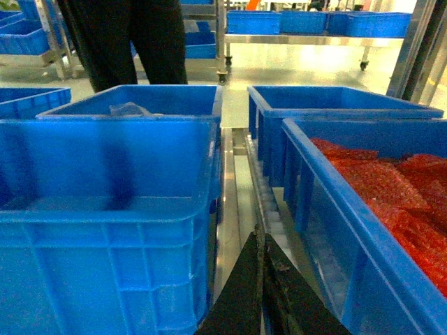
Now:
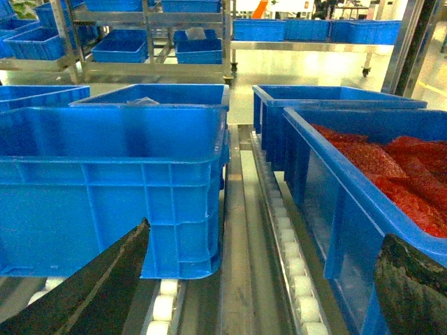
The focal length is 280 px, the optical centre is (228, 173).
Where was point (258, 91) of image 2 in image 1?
[254, 94]
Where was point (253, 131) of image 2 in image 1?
[248, 135]
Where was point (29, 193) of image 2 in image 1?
out of view
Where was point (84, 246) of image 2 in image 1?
[37, 314]
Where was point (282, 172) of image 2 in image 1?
[281, 189]
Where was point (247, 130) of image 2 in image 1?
[242, 133]
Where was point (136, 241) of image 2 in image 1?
on the gripper
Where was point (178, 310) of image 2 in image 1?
out of view
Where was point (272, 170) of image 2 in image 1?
[270, 186]
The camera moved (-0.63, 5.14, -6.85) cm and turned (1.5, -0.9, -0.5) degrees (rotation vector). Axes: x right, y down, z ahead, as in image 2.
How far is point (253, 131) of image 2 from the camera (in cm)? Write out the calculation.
Same point in image 1: (248, 135)
Lens distortion: small
With the camera's turn undone = (248, 135) rotated by (-1.5, 0.9, 0.5) degrees = (253, 143)
Disparity in y = 143 - 131 = 12 px
Pixels from centre = 143 - 173 = -30 px
Depth = (focal length * move down - pixels from centre * move ahead) / disparity = (280 * 5.14 - (-30) * (-6.85)) / 12 = (1439.2 - 205.5) / 12 = 1233.7 / 12 = 102.8 cm
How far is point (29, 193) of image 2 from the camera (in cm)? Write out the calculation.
Same point in image 1: out of view, so can't triangulate
Estimated depth ≈ 29.9 cm
